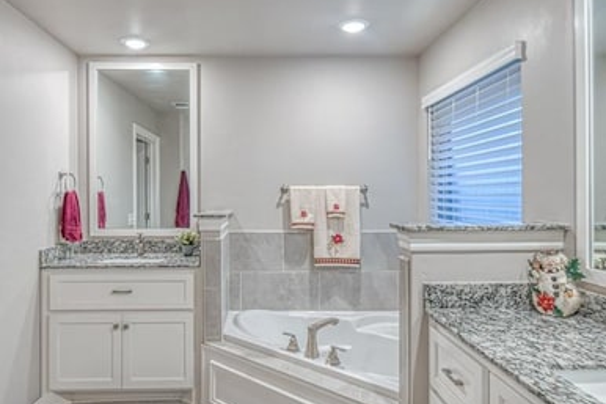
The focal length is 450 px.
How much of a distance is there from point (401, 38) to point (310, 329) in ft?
6.51

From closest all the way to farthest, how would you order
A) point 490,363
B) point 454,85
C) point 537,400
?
point 537,400
point 490,363
point 454,85

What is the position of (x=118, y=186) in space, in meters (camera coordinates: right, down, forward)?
(-1.41, -0.12, 3.30)

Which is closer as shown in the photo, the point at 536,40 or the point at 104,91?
the point at 536,40

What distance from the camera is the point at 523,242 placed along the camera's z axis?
1.88 metres

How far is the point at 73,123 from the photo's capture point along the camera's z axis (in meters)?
3.14

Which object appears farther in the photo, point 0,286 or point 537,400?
point 0,286

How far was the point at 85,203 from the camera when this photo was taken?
3.24 metres

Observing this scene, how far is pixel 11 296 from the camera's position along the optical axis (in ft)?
7.85

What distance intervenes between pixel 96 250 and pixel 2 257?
0.89 metres

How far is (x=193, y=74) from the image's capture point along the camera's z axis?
3.28 m

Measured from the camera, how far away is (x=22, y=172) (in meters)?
2.47

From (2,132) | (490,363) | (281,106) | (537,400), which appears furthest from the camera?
(281,106)

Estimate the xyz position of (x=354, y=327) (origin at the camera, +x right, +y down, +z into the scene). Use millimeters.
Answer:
(334, 855, 3177)

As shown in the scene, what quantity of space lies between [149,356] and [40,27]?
2.17 m

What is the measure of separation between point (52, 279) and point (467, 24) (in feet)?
9.69

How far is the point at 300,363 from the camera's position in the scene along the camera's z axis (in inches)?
94.6

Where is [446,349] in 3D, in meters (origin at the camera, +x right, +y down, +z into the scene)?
(0.50, 0.52, 1.68)

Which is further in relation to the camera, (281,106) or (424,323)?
(281,106)

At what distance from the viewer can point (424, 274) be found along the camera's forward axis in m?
1.85

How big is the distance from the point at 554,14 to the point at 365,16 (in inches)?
41.4

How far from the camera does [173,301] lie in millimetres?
2791

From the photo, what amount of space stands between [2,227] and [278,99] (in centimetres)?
201
